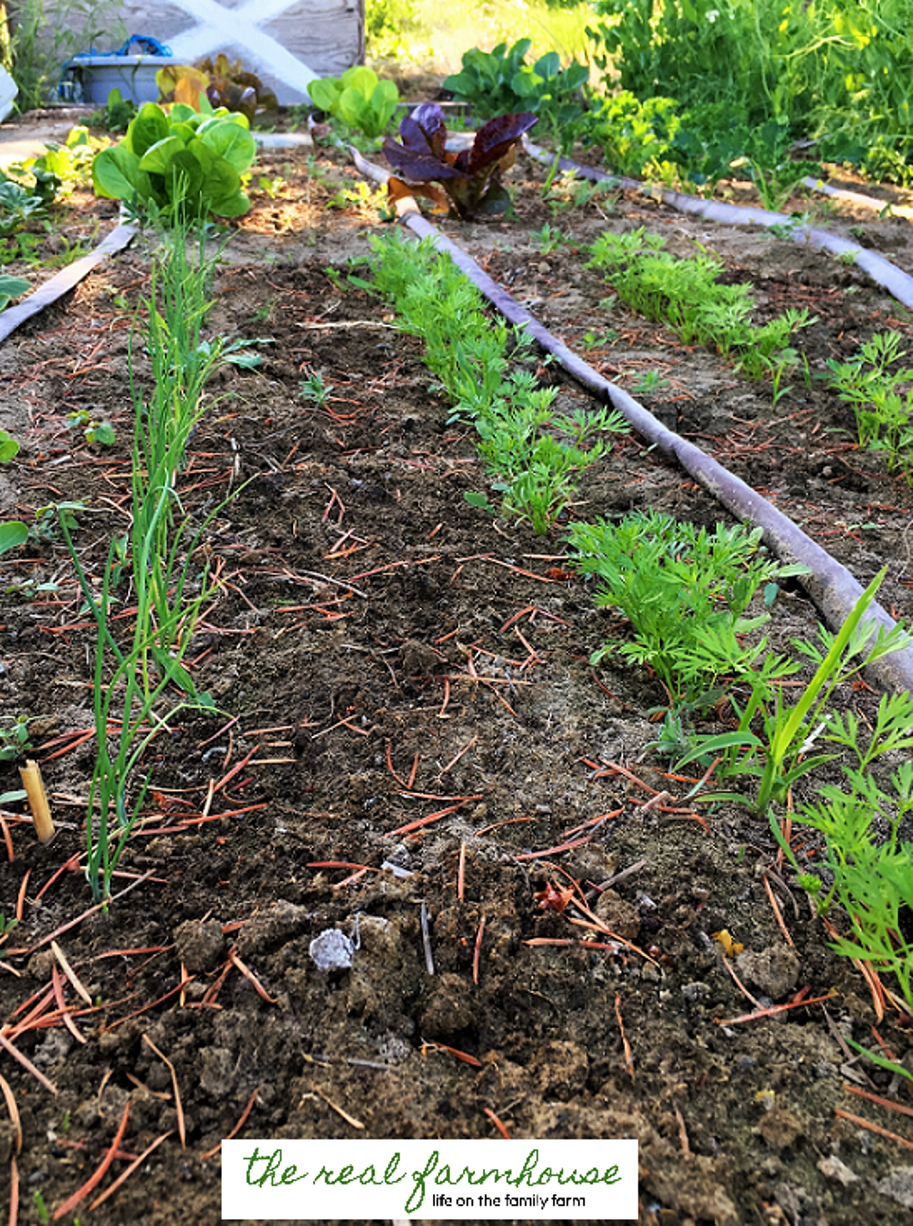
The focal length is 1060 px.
width across the wooden stake: 1.2 cm
the lettuce plant at x=179, y=162 long side: 24.7 cm
the wooden stake span: 5.2 cm
camera-nearest of the wooden stake and the lettuce plant at x=179, y=162: the wooden stake
the lettuce plant at x=179, y=162–the wooden stake at x=37, y=800 distance: 121.6 cm
